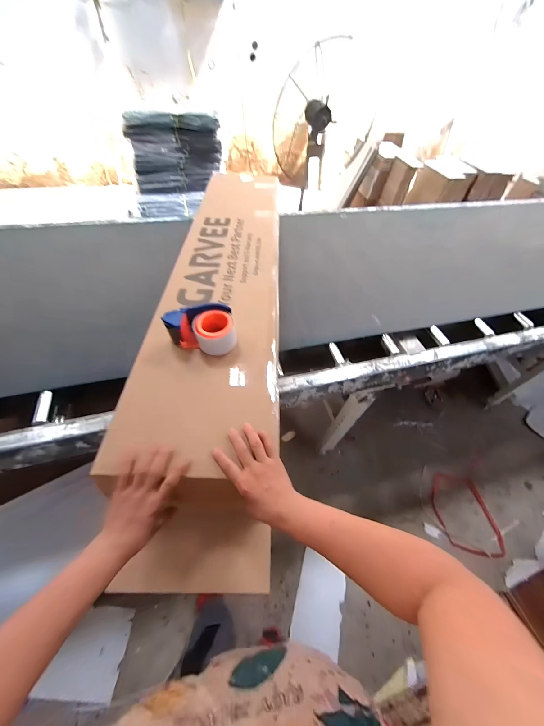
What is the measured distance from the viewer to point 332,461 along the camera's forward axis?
1.39 meters

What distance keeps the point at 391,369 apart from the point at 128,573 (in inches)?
31.73

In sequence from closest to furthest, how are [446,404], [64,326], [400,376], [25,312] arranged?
[400,376] < [25,312] < [64,326] < [446,404]

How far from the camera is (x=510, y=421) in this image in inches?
63.33

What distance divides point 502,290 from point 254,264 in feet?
4.68

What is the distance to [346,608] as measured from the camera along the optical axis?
3.490 feet

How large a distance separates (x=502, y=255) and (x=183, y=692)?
1881mm

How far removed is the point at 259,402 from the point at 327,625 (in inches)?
43.53

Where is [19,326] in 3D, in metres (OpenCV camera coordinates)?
(-0.920, -0.132, 0.953)

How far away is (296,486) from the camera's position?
1.47m

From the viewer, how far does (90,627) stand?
971 millimetres

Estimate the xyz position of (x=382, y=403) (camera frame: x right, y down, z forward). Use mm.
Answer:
(719, 266, 1710)

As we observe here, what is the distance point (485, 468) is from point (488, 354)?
36.31 inches

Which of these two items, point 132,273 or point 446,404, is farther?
point 446,404

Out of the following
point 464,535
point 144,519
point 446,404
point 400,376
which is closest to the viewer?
point 144,519

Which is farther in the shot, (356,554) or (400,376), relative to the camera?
(400,376)

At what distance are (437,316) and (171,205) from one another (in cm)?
233.4

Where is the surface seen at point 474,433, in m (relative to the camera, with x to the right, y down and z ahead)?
(1.200, 0.417, 1.550)

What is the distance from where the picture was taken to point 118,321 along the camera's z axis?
138.6 cm

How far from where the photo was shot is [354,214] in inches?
56.51

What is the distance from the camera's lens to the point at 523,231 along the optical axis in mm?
1276

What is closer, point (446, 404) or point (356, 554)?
point (356, 554)

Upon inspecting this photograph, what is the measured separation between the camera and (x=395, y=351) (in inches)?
34.21
